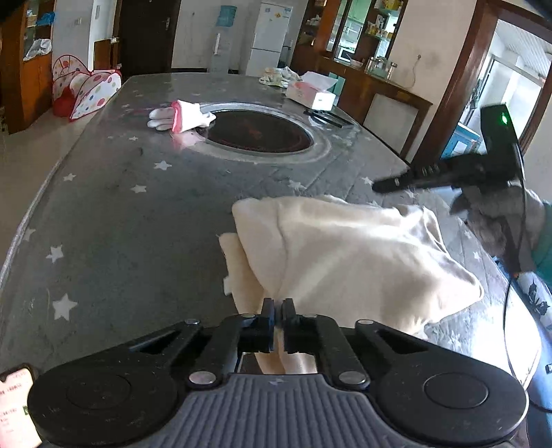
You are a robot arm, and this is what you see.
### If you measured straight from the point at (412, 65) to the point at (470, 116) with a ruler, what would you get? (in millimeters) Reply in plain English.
As the crow flies, the point at (412, 65) to the point at (470, 116) is 1775mm.

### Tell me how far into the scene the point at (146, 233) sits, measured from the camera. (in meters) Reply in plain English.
The point at (146, 233) lies at roughly 0.229m from the camera.

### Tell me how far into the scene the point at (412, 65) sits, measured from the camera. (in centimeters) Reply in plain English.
The point at (412, 65) lies at roughly 175.6cm from the camera.

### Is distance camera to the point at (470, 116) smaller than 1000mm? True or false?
False

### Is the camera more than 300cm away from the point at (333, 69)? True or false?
False

